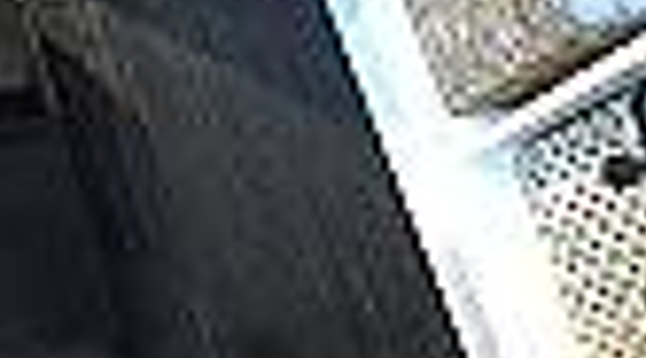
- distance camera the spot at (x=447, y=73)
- About 83.0 centimeters.
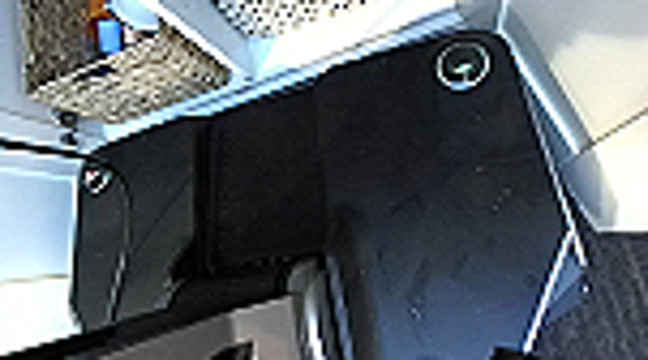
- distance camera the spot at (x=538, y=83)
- About 47.7 centimeters.
